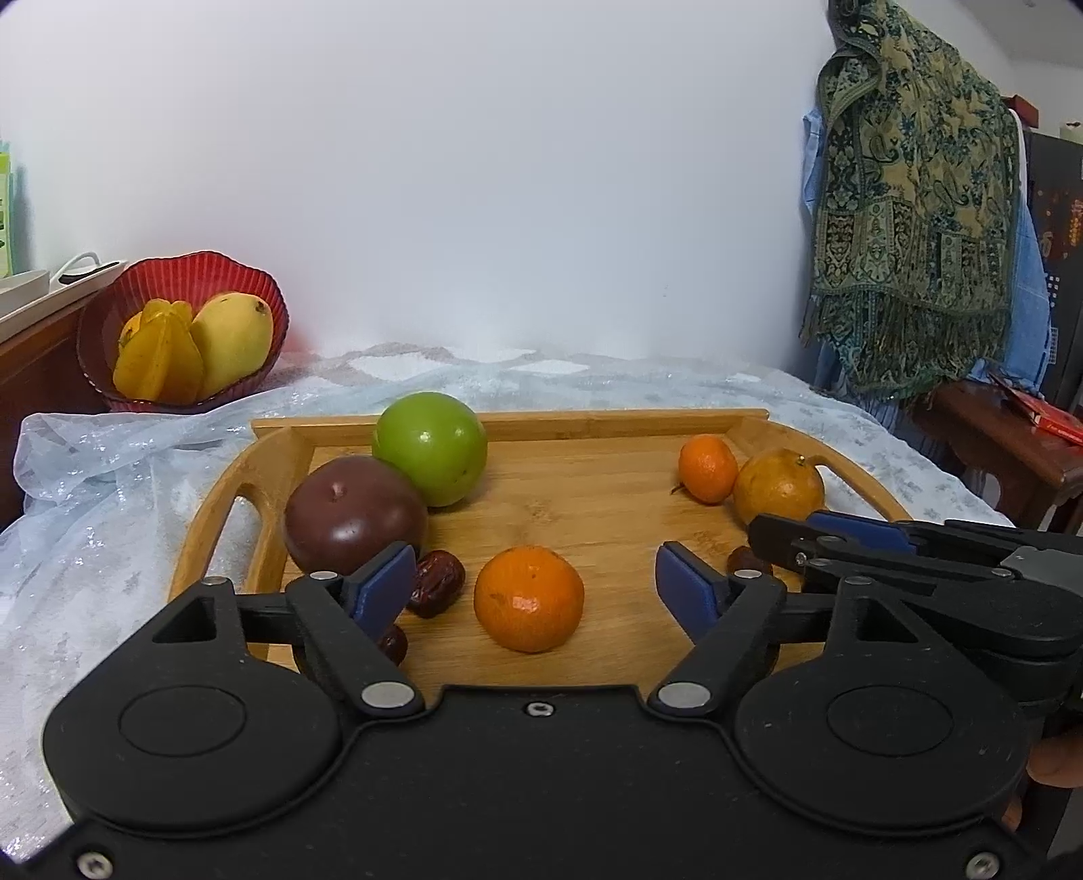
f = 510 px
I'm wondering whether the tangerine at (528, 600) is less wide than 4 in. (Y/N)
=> Y.
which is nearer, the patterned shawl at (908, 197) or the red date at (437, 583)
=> The red date.
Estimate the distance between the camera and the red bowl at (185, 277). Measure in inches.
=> 16.7 in.
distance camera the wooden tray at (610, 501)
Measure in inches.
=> 11.2 in.
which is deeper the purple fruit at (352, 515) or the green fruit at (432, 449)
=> The green fruit.
